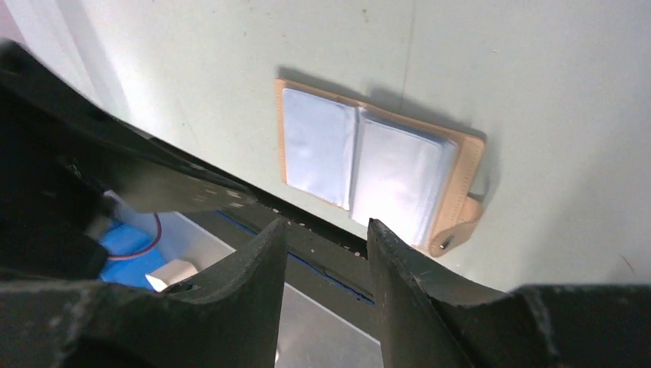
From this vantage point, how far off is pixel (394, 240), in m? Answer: About 0.112 metres.
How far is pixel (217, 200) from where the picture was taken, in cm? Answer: About 17.5 centimetres.
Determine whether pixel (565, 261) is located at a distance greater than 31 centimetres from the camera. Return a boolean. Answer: False
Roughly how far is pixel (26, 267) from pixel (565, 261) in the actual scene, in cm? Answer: About 28.0 centimetres.
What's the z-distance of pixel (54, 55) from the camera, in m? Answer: About 0.508 metres.
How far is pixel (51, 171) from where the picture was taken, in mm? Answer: About 154 millimetres.
